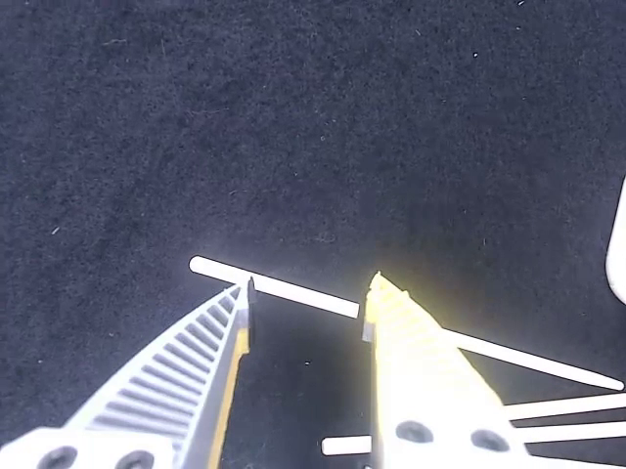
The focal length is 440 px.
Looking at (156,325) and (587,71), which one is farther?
(587,71)

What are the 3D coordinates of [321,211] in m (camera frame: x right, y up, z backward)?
(0.008, 0.007, -0.176)

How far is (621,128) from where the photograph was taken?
0.21m

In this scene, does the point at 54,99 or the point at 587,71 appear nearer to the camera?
the point at 54,99

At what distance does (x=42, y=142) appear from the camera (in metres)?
0.16

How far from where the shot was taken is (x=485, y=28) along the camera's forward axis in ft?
0.67

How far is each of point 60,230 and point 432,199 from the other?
14.3cm

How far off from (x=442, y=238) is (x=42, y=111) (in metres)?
0.16

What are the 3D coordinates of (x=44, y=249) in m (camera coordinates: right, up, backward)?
(-0.089, -0.007, -0.154)

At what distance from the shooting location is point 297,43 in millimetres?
182

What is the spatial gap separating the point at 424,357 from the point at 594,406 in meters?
0.15

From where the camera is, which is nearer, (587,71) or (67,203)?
(67,203)

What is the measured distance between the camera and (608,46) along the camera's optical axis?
21.7cm

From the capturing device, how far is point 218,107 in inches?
6.77

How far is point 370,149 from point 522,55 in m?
0.09

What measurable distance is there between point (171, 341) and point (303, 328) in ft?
0.24

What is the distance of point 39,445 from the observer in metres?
0.07

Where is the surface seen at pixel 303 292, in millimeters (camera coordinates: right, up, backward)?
(1, -24, -171)

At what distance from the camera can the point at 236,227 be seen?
0.552 feet

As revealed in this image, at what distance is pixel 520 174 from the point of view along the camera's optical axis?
198 mm

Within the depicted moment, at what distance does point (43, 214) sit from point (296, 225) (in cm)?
9.0
